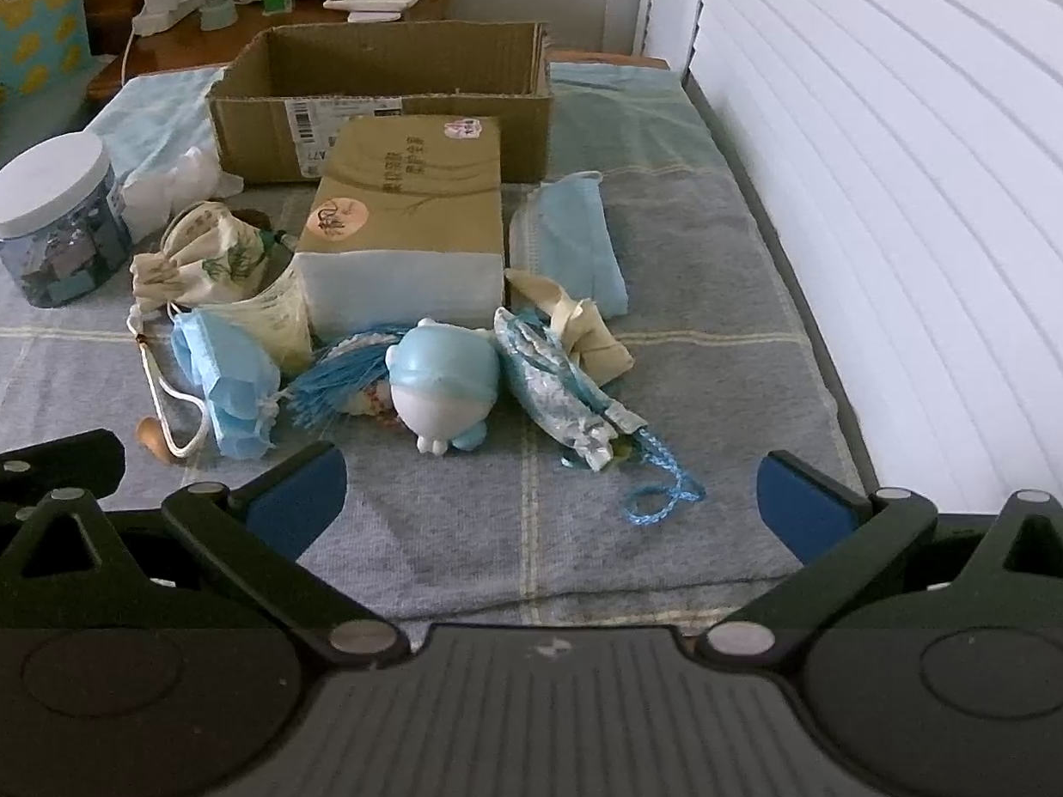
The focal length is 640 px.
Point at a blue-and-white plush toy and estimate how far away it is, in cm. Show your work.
Pixel: (443, 386)
Endpoints: (434, 321), (458, 447)
Size in pixels = √((458 − 434)² + (447 − 321)²) = 128 px
Real size ≈ 5.4 cm
Depth = focal length × real size / size in pixels = 640 × 5.4 / 128 = 27.0 cm
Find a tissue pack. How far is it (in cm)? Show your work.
Pixel: (405, 222)
Endpoints: (302, 230), (502, 221)
Size in pixels = √((502 − 302)² + (230 − 221)²) = 200 px
Real size ≈ 9.4 cm
Depth = focal length × real size / size in pixels = 640 × 9.4 / 200 = 30.1 cm
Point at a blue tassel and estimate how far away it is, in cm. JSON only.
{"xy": [336, 386], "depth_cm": 26.8}
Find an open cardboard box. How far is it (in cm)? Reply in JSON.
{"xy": [387, 102], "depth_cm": 36.6}
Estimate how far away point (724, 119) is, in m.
0.524
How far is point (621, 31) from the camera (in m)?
1.073
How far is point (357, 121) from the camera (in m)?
0.356
